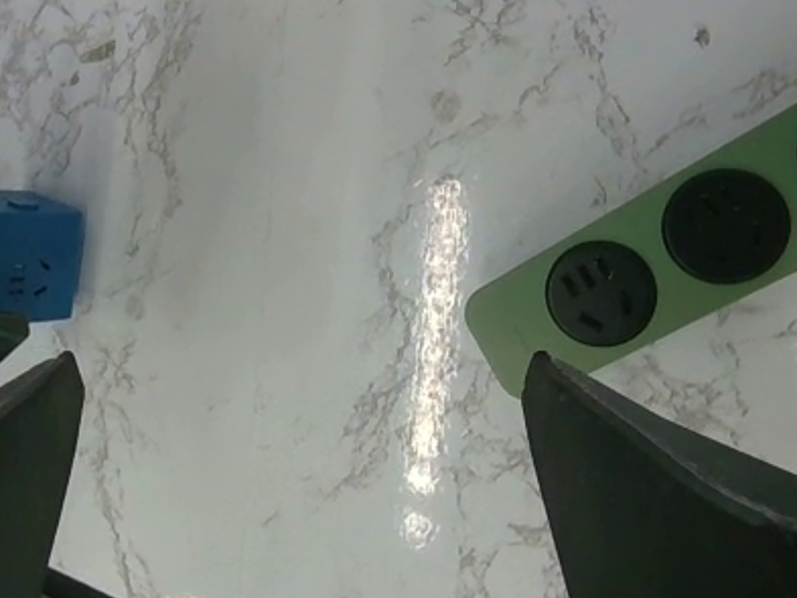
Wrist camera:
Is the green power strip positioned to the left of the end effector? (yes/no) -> no
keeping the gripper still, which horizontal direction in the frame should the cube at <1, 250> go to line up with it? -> right
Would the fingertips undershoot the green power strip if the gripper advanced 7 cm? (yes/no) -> yes
